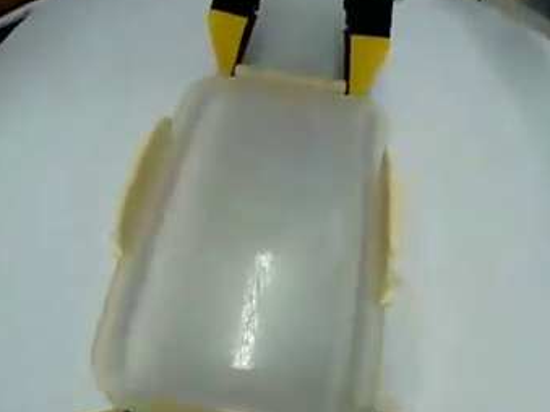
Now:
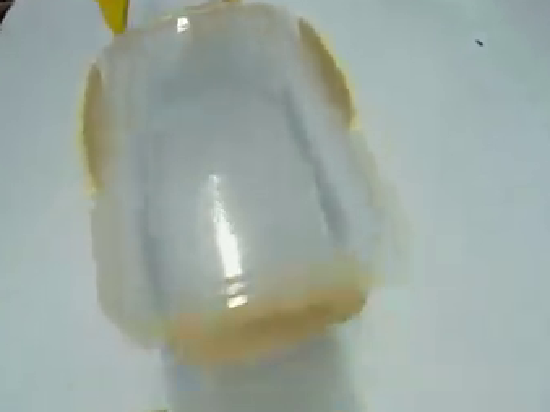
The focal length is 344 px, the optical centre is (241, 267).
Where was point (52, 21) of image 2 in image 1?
[58, 74]
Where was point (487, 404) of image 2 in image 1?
out of view
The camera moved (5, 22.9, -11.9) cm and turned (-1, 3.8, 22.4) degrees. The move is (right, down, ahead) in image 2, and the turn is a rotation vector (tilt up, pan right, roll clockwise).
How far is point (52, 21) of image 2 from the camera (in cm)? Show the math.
In image 1: (58, 74)
Lens distortion: too large to triangulate
Estimated depth ≈ 29.9 cm
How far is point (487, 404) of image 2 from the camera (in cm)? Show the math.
In image 1: out of view, so can't triangulate
Estimated depth ≈ 14.8 cm
